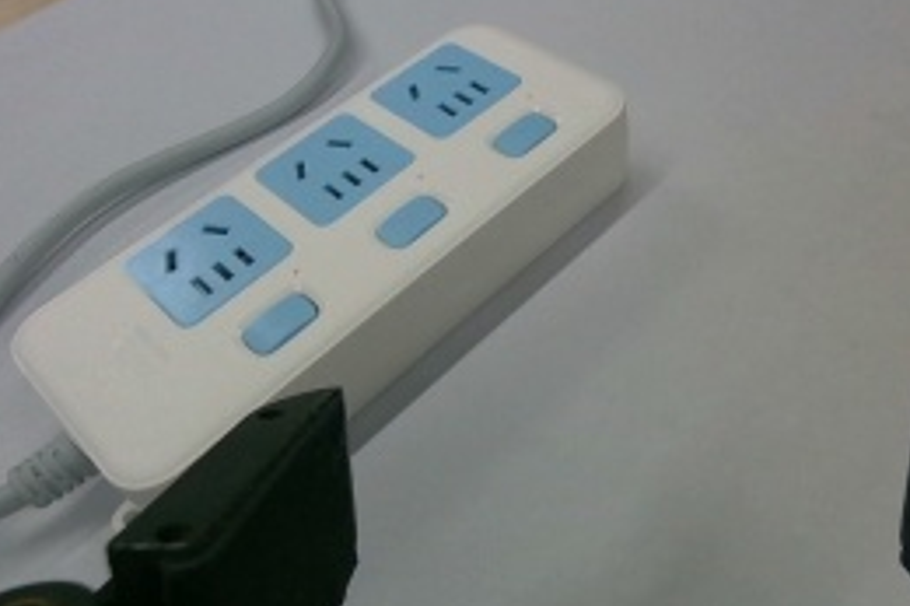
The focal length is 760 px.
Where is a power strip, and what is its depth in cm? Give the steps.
Location: (299, 285)
Edge pixels: (78, 440), (606, 84)
Span in the image = sqrt((606 - 78)^2 + (440 - 84)^2) = 637 px
Physical span ≈ 16.5 cm
Depth = focal length * physical span / span in the image = 760 * 16.5 / 637 = 19.7 cm
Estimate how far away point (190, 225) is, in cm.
20.2
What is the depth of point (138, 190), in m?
0.258
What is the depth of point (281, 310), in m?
0.184
